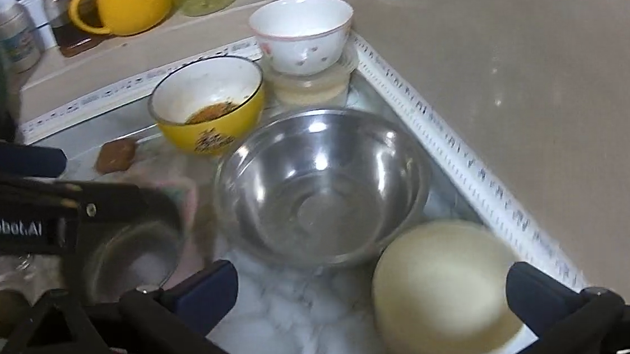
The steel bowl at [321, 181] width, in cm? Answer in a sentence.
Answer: Width-wise, the steel bowl at [321, 181] comes in at 18 cm.
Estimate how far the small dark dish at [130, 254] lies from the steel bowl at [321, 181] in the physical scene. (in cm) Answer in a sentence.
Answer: The steel bowl at [321, 181] and the small dark dish at [130, 254] are 20 cm apart.
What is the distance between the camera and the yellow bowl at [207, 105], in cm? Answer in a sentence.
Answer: The estimated depth of the yellow bowl at [207, 105] from the camera is 48 cm.
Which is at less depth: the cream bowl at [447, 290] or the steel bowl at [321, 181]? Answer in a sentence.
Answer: Between the steel bowl at [321, 181] and the cream bowl at [447, 290], the nearer to the camera turns out to be the cream bowl.
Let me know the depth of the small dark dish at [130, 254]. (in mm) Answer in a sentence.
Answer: From the lens, the small dark dish at [130, 254] is about 309 mm away.
